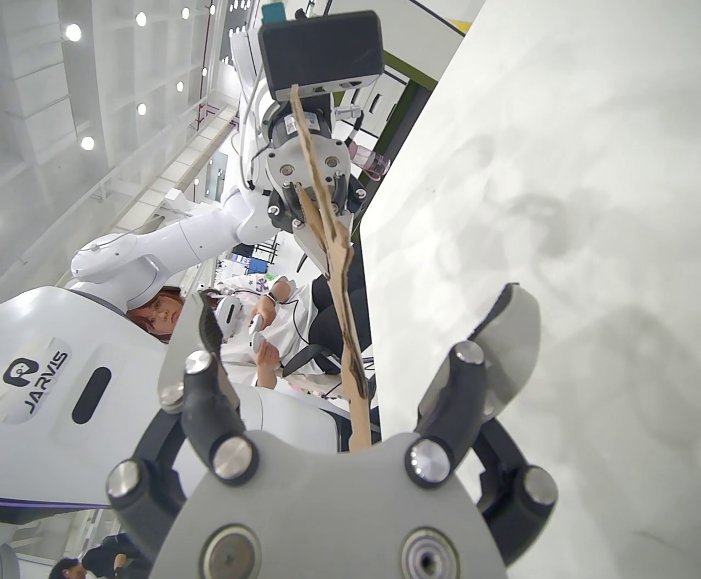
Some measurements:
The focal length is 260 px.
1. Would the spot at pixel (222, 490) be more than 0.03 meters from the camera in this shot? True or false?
true
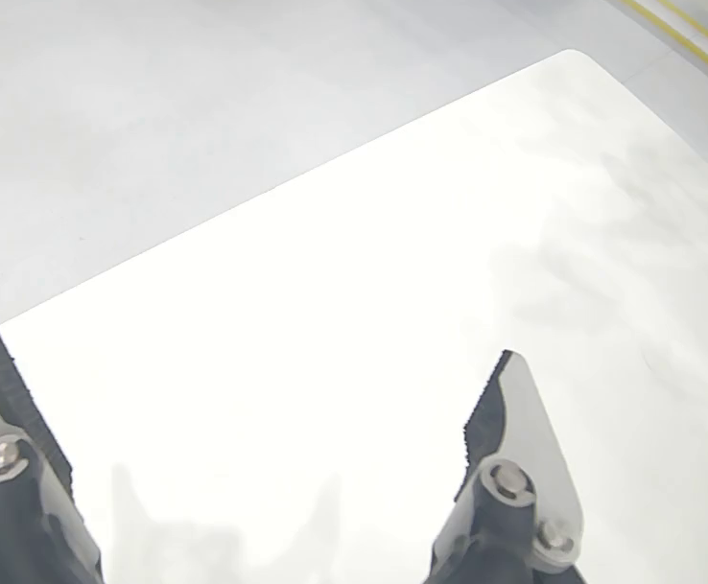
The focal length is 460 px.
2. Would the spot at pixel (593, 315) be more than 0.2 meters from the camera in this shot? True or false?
true
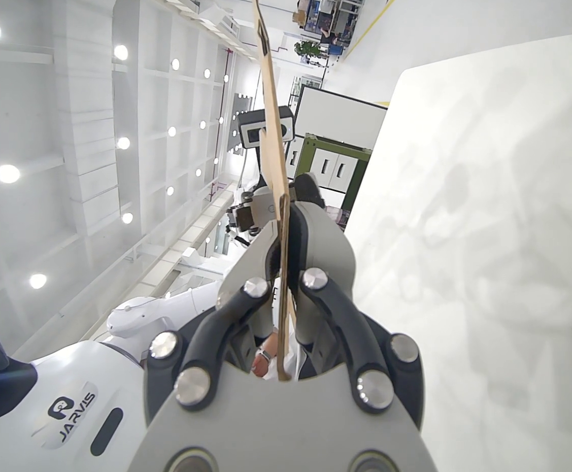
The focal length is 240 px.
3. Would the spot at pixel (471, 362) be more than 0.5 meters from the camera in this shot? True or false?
false
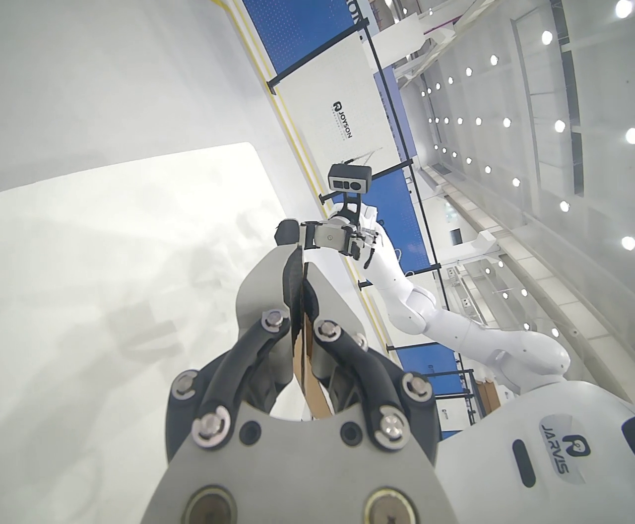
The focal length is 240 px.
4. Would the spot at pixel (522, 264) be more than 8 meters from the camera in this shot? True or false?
false
